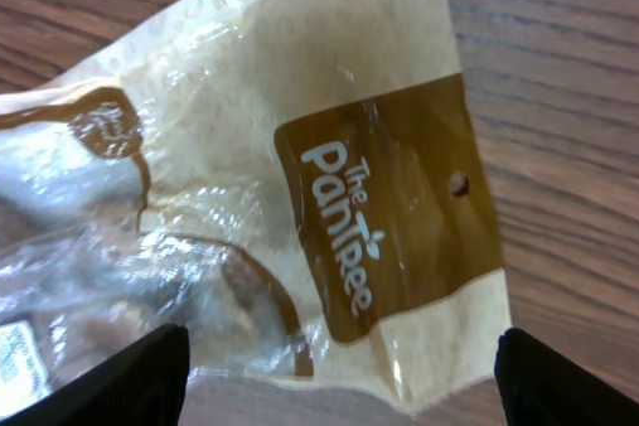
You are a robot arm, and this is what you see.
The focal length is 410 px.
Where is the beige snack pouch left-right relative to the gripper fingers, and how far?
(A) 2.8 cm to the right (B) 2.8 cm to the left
B

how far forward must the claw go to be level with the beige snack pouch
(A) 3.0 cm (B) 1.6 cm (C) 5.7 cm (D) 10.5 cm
C

